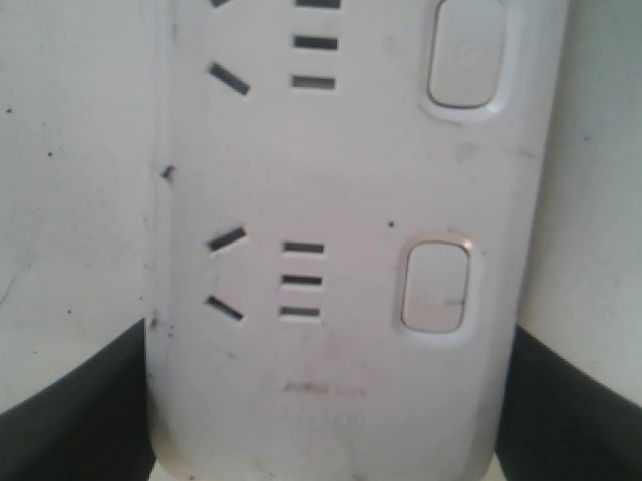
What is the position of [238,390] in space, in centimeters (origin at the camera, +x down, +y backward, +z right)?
(3.1, -9.0, -1.5)

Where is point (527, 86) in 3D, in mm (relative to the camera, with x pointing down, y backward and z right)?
(-20, -74, 31)

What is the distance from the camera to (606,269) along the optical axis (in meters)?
0.114

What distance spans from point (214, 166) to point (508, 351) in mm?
62

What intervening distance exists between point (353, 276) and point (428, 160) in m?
0.023

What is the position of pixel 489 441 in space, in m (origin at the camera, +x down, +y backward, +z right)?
(0.042, -0.093, 0.032)

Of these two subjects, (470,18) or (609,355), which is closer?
(470,18)

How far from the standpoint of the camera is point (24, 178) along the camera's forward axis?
115mm

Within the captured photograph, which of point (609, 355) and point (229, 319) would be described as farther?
point (609, 355)

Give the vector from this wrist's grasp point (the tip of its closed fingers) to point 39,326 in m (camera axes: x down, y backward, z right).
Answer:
(-0.005, -0.005, -0.071)

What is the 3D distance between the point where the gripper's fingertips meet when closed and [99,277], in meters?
0.058

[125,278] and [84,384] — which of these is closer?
[84,384]

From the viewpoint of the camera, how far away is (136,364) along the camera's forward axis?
0.093 metres

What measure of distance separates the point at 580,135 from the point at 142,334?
101mm

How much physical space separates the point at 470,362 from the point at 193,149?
6.0cm

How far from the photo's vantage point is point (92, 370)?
89 millimetres

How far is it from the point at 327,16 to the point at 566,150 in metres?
0.064

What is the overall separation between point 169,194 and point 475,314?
0.183 ft

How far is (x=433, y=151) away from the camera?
0.077 m

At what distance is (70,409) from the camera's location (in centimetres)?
7.7

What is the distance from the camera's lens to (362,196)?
0.079 metres

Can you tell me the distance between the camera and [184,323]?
87mm

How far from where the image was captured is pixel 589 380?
87 millimetres

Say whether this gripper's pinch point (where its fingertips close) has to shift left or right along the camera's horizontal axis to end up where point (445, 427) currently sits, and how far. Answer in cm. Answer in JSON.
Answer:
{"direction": "right", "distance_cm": 2.1}
